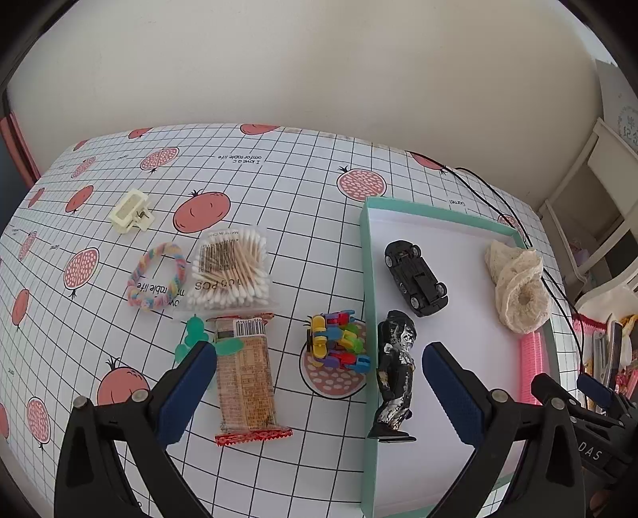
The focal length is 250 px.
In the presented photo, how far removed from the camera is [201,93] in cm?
36.0

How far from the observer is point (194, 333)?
149mm

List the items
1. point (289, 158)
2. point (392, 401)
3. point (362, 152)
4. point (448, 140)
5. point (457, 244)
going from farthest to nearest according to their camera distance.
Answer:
point (448, 140) → point (362, 152) → point (289, 158) → point (457, 244) → point (392, 401)

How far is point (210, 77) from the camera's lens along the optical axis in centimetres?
33.1

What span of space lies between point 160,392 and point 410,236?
257 mm

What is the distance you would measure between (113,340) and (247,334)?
14.6cm

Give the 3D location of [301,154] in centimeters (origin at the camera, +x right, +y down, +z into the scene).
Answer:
(-2.4, -17.2, 31.9)

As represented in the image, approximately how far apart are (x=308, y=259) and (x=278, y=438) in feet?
0.519

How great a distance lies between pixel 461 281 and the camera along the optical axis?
229 mm

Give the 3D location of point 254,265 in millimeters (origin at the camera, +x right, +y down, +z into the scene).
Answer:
(-51, -7, 192)

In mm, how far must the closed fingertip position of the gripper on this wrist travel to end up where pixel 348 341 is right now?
35

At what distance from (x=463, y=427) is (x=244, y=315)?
159 mm

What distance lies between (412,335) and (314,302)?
0.087m

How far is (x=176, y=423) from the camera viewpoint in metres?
0.062

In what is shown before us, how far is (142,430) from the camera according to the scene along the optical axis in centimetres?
4.5

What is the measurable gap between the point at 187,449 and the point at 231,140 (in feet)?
1.320

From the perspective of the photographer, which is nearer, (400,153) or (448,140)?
(400,153)

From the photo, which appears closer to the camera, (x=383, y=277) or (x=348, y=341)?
(x=348, y=341)

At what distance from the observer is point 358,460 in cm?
14.5

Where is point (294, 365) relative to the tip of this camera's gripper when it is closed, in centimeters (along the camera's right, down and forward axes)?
(-1.8, 3.6, 5.1)

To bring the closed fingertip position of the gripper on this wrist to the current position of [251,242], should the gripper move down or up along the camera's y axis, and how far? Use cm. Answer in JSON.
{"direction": "up", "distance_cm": 6.2}

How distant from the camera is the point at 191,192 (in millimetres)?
266

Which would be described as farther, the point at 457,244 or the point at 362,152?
the point at 362,152

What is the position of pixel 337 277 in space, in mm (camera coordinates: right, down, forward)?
(18, 3, 224)

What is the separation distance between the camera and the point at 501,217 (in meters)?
0.305

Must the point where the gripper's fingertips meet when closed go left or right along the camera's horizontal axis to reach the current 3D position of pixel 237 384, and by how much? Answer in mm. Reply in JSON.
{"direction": "left", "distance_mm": 54}

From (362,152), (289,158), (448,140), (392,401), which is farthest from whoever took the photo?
(448,140)
